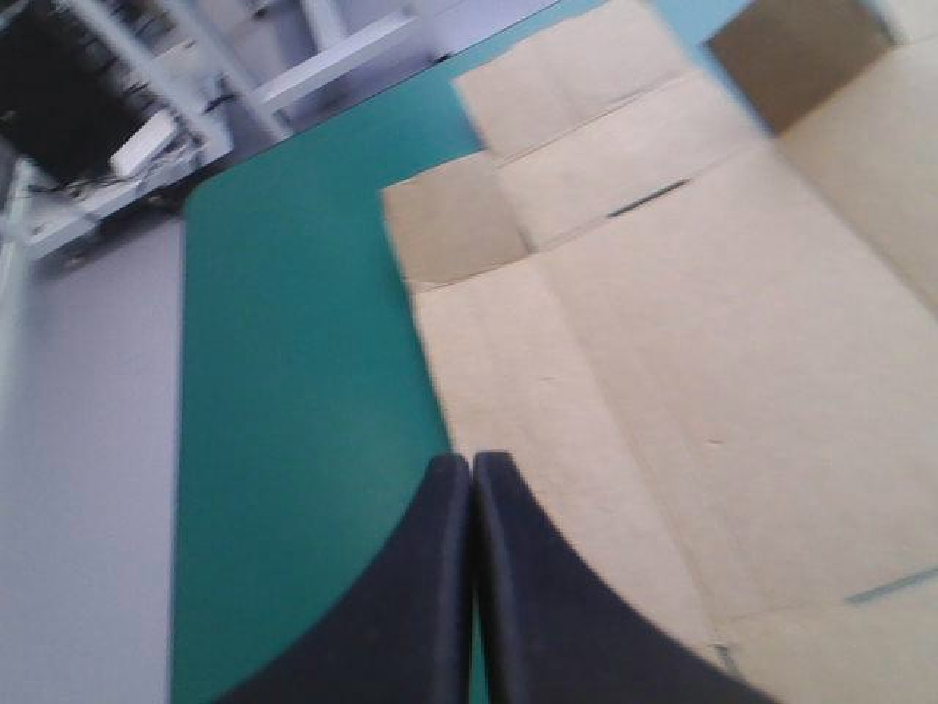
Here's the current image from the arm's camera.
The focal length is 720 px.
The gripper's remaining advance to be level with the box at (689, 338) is 29.7 cm.
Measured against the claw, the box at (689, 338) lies right.
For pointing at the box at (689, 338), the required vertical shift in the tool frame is down.
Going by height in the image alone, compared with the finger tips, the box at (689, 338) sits higher.
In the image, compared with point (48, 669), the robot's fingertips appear higher.
